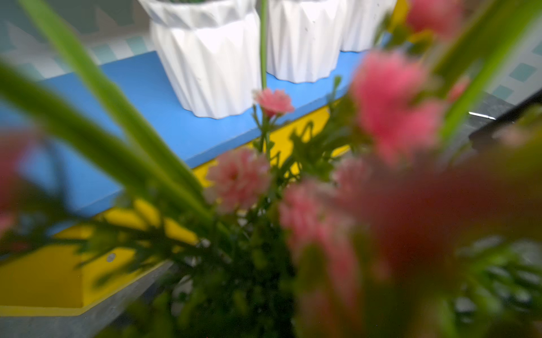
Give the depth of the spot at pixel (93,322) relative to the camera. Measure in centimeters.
20.3 cm

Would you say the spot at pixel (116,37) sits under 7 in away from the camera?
No

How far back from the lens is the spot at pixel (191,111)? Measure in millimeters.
181 mm

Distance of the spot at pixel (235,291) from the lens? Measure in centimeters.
7.7 cm

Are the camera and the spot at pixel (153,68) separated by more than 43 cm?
No

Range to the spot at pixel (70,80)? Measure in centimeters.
21.1 cm

